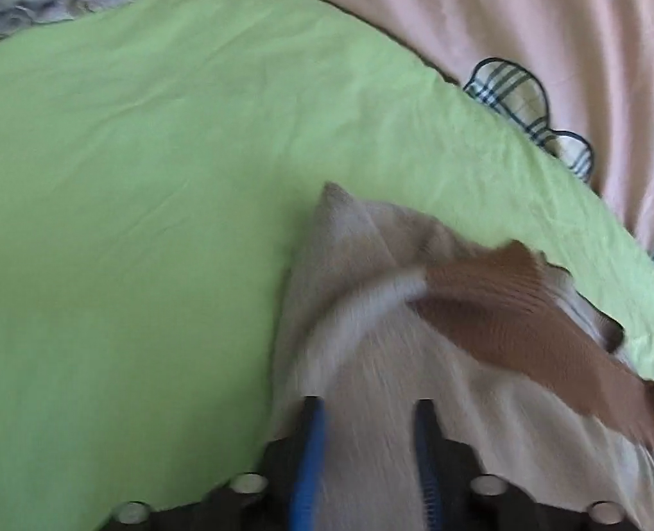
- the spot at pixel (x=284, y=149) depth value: 0.217 meters
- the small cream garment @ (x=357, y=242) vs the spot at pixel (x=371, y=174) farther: the spot at pixel (x=371, y=174)
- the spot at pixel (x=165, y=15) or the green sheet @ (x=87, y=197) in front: the green sheet @ (x=87, y=197)
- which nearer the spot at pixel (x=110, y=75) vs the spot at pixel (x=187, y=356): the spot at pixel (x=187, y=356)
